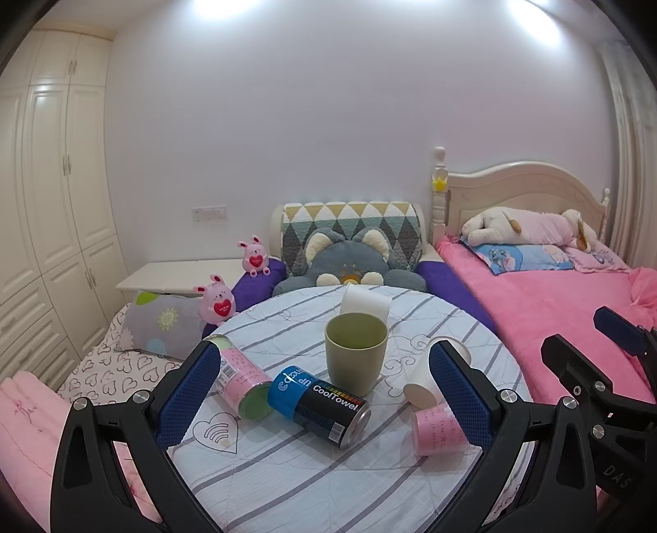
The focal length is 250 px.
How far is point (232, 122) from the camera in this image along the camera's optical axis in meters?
1.13

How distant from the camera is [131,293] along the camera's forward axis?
122.5 cm

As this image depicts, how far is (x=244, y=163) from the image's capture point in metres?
1.23

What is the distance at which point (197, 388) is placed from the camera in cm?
8.5

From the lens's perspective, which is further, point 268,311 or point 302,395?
point 268,311

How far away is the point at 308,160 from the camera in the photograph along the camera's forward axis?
3.950ft

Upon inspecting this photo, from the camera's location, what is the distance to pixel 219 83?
1.02 m

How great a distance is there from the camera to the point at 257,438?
251mm

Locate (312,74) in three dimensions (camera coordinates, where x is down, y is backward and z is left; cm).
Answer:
(-98.6, -99.6, 5.3)

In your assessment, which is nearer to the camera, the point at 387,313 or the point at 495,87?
the point at 387,313

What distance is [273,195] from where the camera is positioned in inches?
51.01

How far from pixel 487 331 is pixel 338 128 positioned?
1113 mm

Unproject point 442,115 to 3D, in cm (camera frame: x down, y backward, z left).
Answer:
(-79.6, -102.7, -61.8)

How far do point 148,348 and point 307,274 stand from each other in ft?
2.76

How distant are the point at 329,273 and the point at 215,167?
886 millimetres

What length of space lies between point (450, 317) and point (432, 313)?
39mm

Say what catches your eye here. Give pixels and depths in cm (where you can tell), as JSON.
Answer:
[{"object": "green cup", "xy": [356, 354], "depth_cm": 26.9}, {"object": "white paper cup", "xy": [427, 381]}, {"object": "striped cloth", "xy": [288, 476], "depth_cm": 20.4}, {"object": "pink cup", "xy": [438, 429], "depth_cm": 20.0}]

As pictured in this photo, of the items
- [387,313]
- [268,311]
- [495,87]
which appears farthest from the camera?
[495,87]
